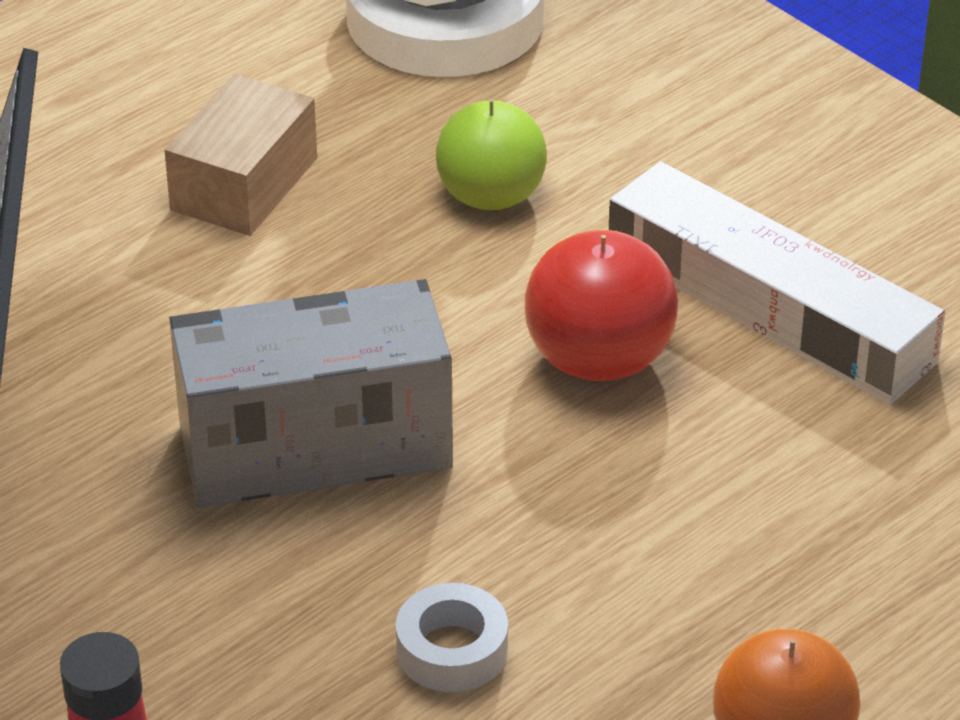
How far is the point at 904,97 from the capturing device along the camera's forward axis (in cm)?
174.2

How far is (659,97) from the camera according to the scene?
1742 millimetres

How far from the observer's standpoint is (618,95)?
5.720 feet

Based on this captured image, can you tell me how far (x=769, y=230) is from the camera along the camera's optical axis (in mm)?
1588

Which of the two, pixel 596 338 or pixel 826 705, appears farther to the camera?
pixel 596 338

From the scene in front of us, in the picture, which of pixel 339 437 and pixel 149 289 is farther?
pixel 149 289

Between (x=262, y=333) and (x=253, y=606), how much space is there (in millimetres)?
140

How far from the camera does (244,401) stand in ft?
4.728

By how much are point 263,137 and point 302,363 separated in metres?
0.234

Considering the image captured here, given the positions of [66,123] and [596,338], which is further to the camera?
[66,123]

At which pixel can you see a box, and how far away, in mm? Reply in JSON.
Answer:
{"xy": [313, 392], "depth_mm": 1447}

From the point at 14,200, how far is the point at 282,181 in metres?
0.312

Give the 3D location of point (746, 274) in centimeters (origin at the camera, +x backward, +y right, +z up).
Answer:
(-156.4, 14.4, 4.6)

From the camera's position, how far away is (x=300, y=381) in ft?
4.726

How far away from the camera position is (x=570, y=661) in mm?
1406

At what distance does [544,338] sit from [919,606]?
0.245 meters

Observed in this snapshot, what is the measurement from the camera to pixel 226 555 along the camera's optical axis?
1459 mm

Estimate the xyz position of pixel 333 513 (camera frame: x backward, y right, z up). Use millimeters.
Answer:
(-1481, -75, -79)
